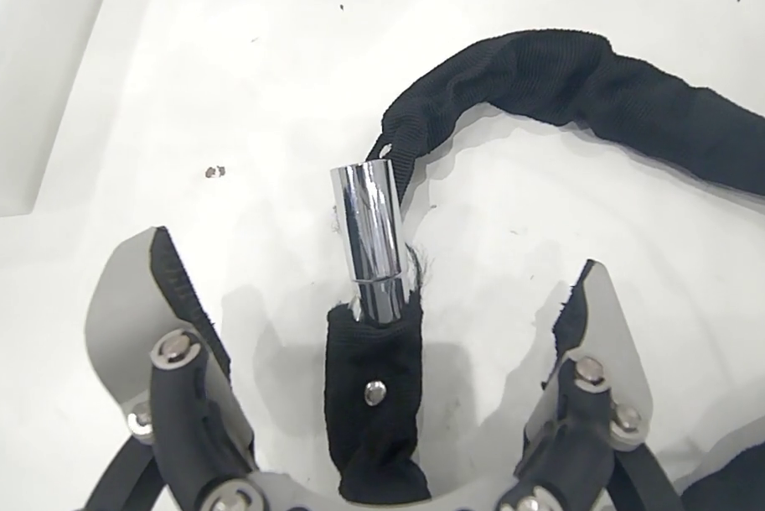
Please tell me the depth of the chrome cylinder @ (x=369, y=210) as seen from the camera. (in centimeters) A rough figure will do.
about 11 centimeters
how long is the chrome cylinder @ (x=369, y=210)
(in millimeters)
about 47 millimeters
